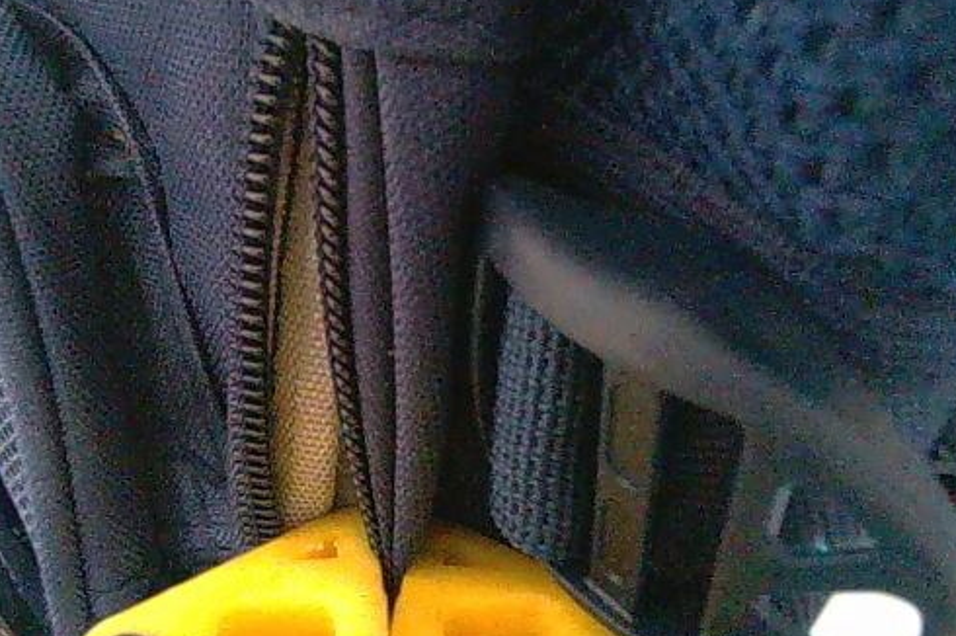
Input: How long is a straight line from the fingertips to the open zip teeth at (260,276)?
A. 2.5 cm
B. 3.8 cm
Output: B. 3.8 cm
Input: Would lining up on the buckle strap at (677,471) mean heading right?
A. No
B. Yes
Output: B. Yes
